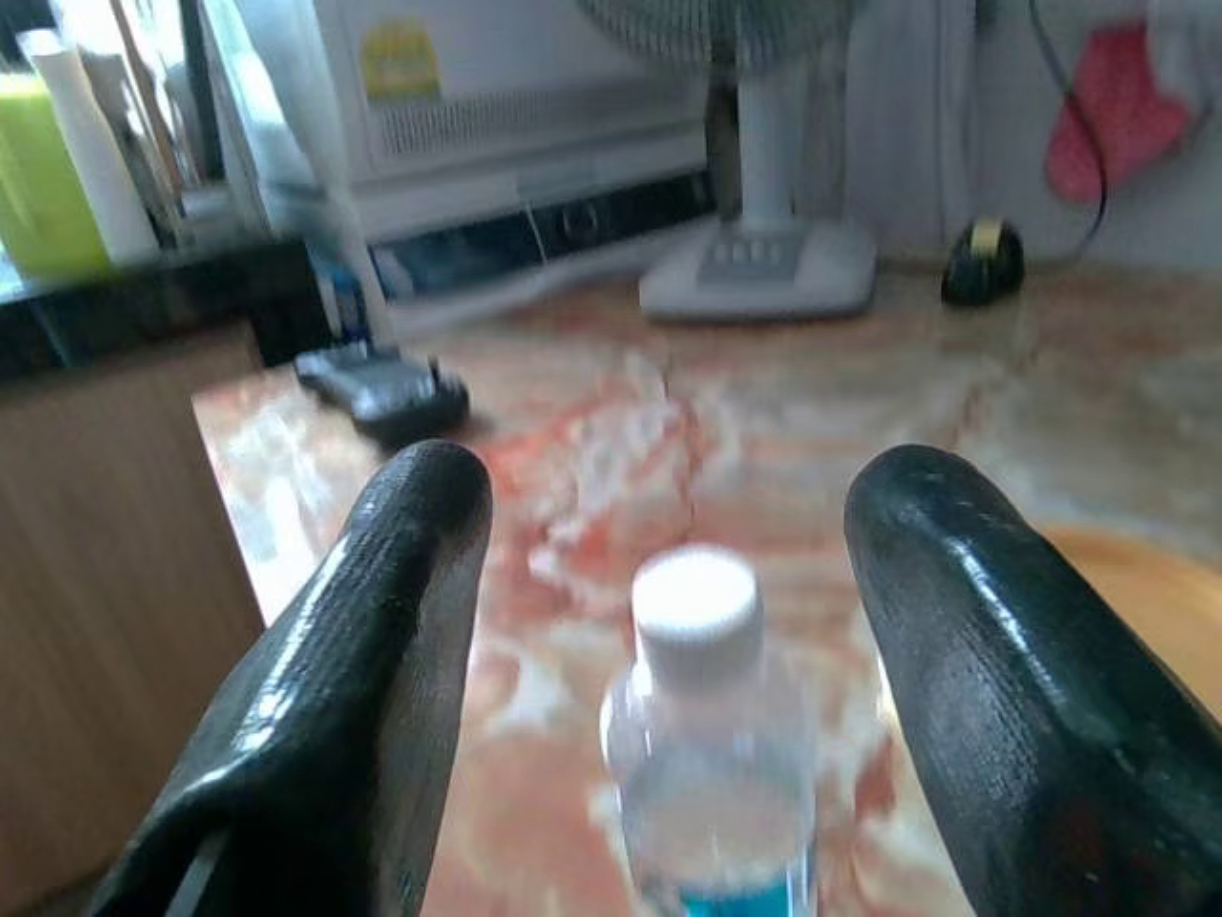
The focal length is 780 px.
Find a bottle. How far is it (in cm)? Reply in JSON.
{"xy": [707, 721], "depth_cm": 17.0}
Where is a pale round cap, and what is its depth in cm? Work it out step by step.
Pixel: (697, 616)
Edge pixels: (634, 624), (761, 607)
Span in pixels = √((761 - 634)² + (624 - 607)²) = 128 px
Physical span ≈ 2.8 cm
Depth = focal length × physical span / span in pixels = 780 × 2.8 / 128 = 17.1 cm
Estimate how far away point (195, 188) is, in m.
0.984
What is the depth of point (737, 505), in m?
0.460
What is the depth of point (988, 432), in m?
0.503
